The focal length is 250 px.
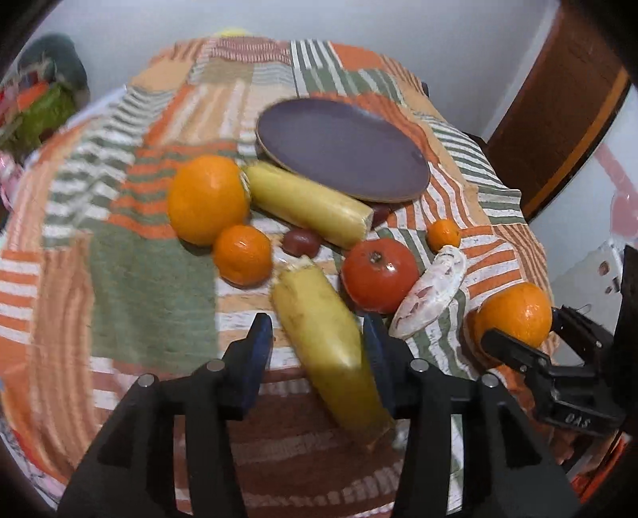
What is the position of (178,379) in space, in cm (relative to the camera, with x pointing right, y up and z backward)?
(-5.0, -4.3, -6.7)

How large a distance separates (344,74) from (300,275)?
0.461 meters

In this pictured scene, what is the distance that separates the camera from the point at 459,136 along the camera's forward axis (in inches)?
14.23

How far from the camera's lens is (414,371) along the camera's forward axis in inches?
2.82

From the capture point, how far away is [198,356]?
118 mm

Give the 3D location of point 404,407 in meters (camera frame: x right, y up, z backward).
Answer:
(0.026, -0.047, -0.063)

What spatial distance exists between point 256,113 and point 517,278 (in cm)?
37.0

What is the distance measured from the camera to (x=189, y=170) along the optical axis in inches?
5.42

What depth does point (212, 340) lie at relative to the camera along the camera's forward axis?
12.7cm

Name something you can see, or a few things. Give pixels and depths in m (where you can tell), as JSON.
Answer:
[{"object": "wooden door", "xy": [566, 119]}, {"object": "empty purple plate", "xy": [343, 147], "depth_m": 0.252}, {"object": "red tomato-like fruit", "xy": [379, 275], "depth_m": 0.137}]

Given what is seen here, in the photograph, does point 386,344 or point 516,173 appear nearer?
point 386,344

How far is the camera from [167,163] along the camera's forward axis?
0.623 feet

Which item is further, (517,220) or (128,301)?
(517,220)

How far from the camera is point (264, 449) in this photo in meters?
0.087

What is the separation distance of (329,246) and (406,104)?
0.392 metres

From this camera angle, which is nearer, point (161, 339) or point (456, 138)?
point (161, 339)

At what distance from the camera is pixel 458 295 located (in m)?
0.179

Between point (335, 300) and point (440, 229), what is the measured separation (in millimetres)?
133
